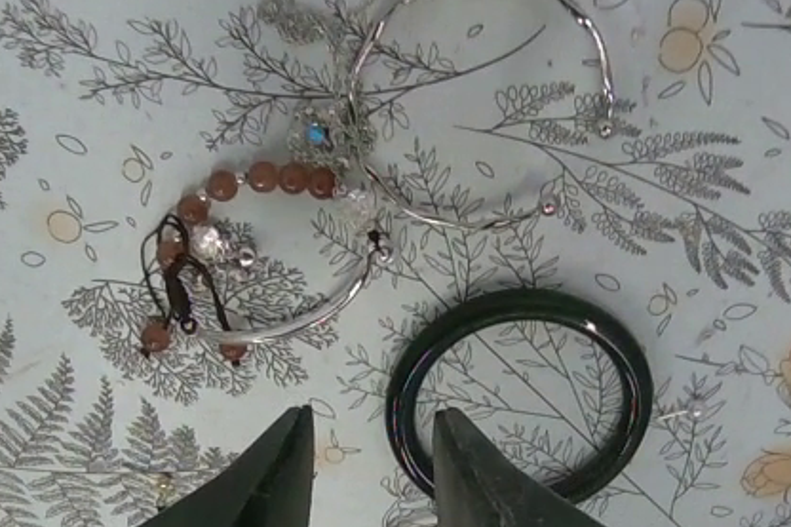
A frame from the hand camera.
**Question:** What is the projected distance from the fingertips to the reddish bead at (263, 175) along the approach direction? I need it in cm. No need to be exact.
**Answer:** 7 centimeters along the approach axis.

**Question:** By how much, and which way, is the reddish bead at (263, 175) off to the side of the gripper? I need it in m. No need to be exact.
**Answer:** Best guess: 0.03 meters left.

